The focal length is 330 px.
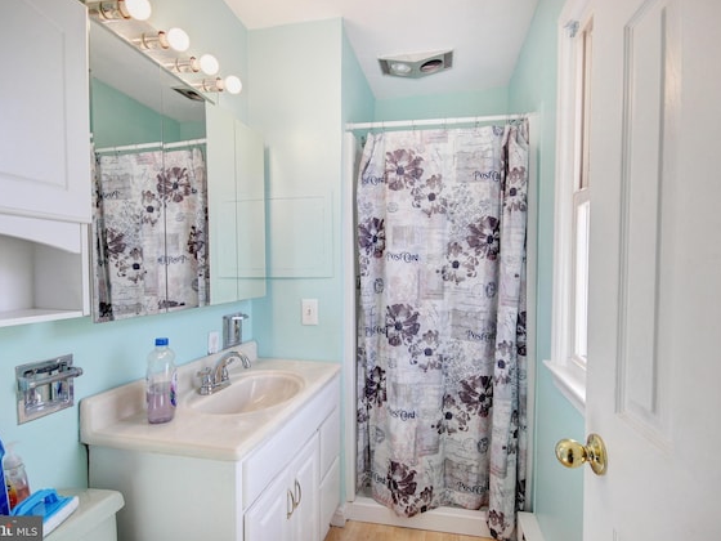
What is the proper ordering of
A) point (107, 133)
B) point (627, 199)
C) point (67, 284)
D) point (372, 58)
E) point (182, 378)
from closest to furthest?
point (627, 199) → point (67, 284) → point (107, 133) → point (182, 378) → point (372, 58)

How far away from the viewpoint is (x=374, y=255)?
1.82 m

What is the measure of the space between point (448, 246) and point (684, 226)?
1.33m

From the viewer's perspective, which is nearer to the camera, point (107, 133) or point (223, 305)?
point (107, 133)

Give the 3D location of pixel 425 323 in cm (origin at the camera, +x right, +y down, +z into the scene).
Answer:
(35, 28, 176)

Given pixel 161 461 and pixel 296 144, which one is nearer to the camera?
pixel 161 461

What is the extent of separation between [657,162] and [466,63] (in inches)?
79.8

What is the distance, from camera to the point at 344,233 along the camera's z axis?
5.87ft

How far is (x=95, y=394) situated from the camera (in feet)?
3.39

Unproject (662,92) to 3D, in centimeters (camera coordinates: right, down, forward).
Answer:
(42, -25, 46)

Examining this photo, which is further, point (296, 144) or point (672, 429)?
point (296, 144)

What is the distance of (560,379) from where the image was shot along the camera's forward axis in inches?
46.1

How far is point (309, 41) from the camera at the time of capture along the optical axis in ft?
5.75

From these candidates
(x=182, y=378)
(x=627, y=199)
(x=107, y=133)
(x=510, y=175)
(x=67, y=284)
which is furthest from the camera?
(x=510, y=175)

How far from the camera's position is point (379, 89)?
243 centimetres

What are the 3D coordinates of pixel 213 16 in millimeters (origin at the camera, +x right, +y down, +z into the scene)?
(-682, -1181, 1561)

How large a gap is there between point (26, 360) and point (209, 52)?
1.42 m

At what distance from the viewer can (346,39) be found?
1853 mm

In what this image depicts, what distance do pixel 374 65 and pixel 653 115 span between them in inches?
79.2

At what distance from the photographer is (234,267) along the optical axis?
5.18 feet

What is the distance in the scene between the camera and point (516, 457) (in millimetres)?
1677

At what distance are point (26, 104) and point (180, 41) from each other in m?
0.76

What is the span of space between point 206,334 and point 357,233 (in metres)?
0.91
